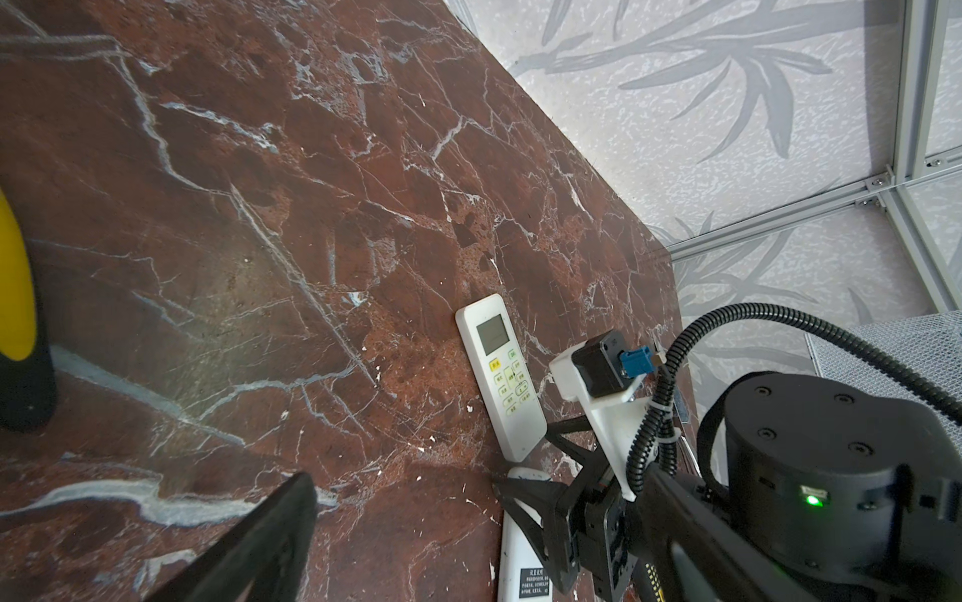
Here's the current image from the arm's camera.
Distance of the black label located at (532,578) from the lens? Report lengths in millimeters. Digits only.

261

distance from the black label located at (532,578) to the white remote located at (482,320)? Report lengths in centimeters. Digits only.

19.1

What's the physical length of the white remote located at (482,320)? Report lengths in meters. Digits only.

0.130

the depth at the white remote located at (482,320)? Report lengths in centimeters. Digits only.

28.9

